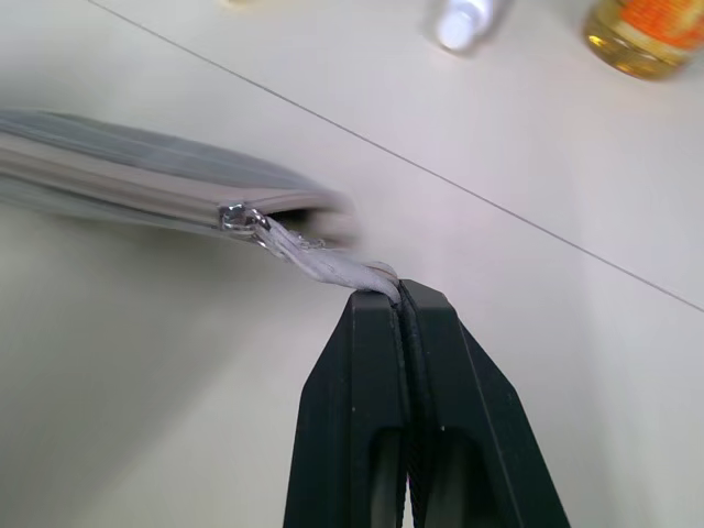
Give the depth of the spot at pixel (607, 355) relative to the camera. Use a full sentence.
The estimated depth of the spot at pixel (607, 355) from the camera is 23.1cm.
what is distance of the pouch located at (142, 183) to the camera
Use a full sentence.
The pouch located at (142, 183) sits 11.4cm from the camera.
Would you say the spot at pixel (378, 297) or the spot at pixel (548, 223) is farther from the camera? Use a full sentence.
Of the spot at pixel (378, 297) and the spot at pixel (548, 223), the camera is farther from the spot at pixel (548, 223).
What distance separates the spot at pixel (378, 297) from the pouch located at (142, 183)? Use a full sentence.
Going straight from the spot at pixel (378, 297) to the pouch located at (142, 183) covers 7.3cm.
I want to know how far the spot at pixel (67, 184) is from the camera. Use a full sentence.
From the lens, the spot at pixel (67, 184) is about 12.7cm away.
Please tell me the depth of the spot at pixel (584, 317) as seen from the camera. Use a full sentence.
The spot at pixel (584, 317) has a depth from the camera of 24.3cm.
What depth does the camera see the spot at pixel (443, 396) at? Use a full sentence.
Seen from the camera, the spot at pixel (443, 396) lies at a depth of 6.1cm.
